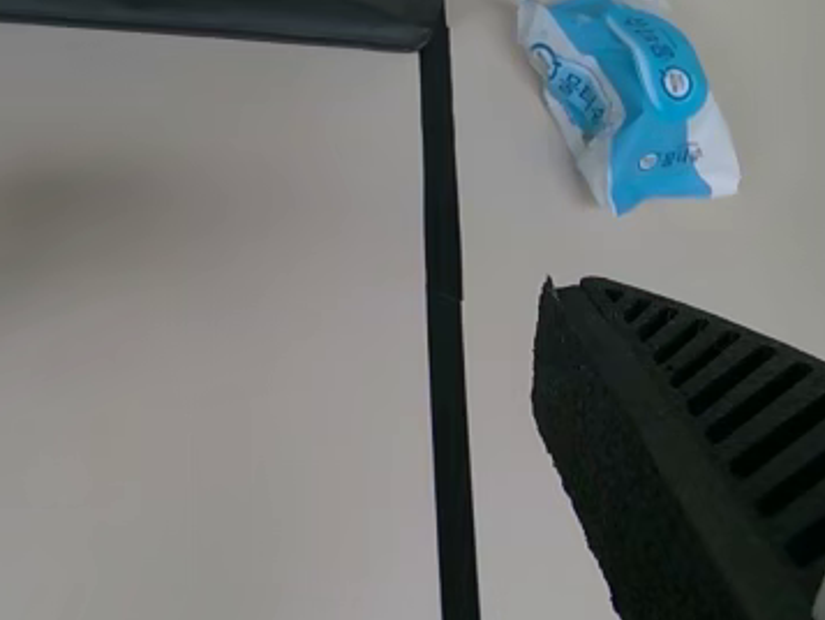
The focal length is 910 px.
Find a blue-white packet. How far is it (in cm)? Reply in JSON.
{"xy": [629, 100], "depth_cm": 46.4}
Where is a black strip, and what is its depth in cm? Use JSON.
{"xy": [440, 167], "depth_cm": 50.5}
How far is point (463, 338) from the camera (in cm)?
46.2
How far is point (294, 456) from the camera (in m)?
0.430
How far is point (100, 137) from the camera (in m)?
0.495
